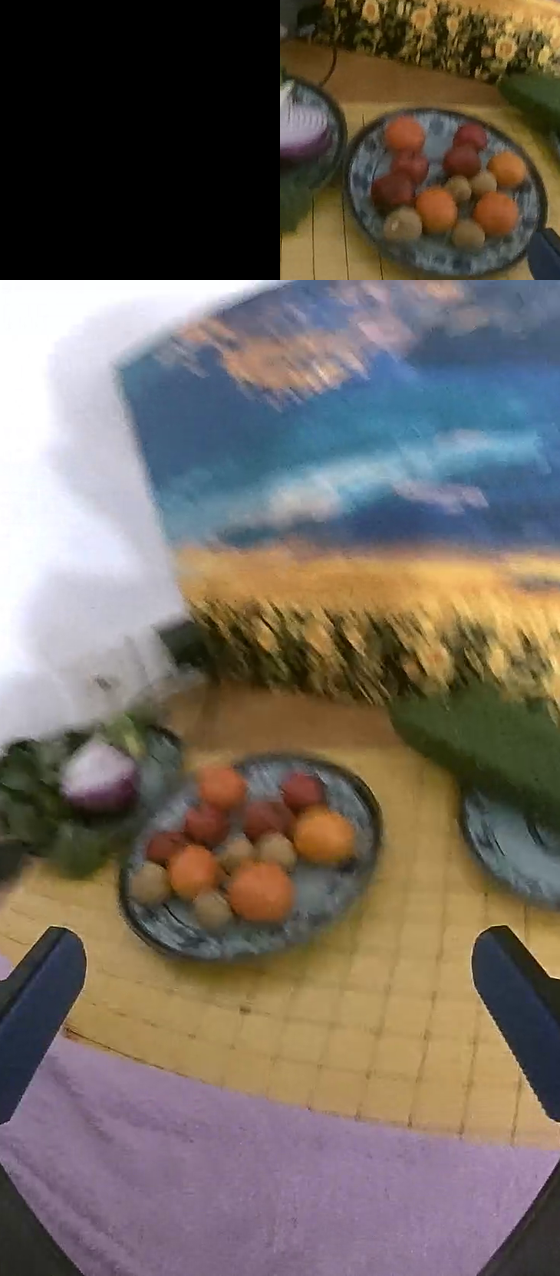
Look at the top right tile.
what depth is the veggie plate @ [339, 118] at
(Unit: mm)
about 286 mm
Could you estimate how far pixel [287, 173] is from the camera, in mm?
about 225 mm
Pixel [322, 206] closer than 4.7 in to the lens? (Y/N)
N
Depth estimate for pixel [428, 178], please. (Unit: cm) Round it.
about 28 cm
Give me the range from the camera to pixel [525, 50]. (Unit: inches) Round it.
about 15 in
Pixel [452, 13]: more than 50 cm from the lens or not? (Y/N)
N
